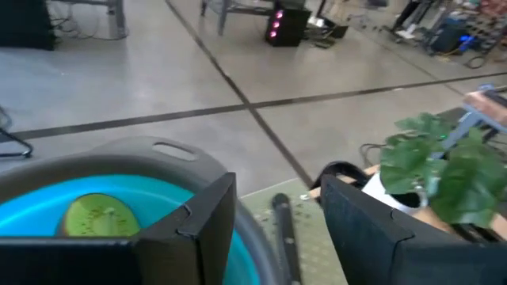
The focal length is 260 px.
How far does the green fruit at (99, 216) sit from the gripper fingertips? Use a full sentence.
The gap between the jaw tips and the green fruit at (99, 216) is about 0.13 m.

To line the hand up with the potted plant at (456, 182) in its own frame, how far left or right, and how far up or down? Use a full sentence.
The in-plane displacement from the gripper axis to the potted plant at (456, 182) amounts to 0.26 m to the right and 0.11 m down.

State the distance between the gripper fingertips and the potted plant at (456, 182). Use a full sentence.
The potted plant at (456, 182) is located 0.36 m from the end effector's fingertips.

